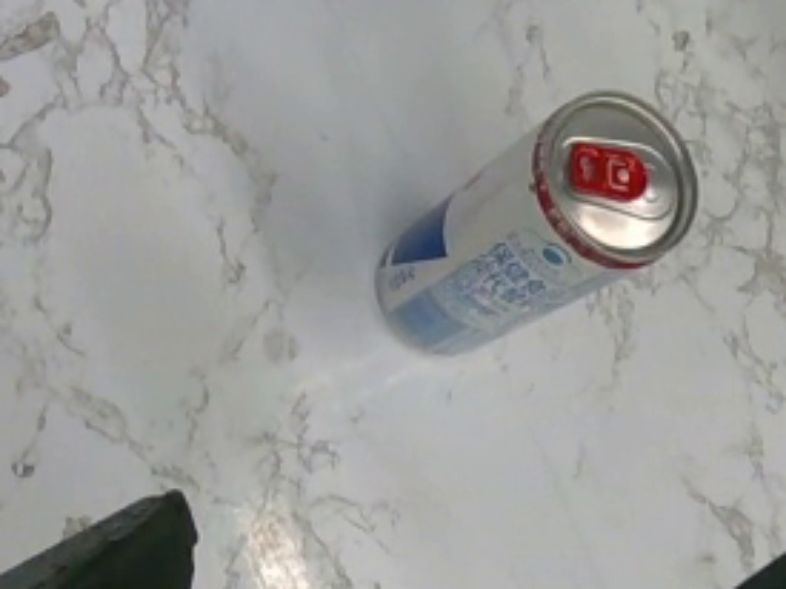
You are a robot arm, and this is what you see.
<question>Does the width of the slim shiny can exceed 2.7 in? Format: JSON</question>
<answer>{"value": false}</answer>
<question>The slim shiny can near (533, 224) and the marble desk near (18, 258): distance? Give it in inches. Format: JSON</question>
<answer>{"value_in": 6.9}</answer>
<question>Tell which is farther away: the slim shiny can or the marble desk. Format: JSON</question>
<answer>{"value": "marble desk"}</answer>
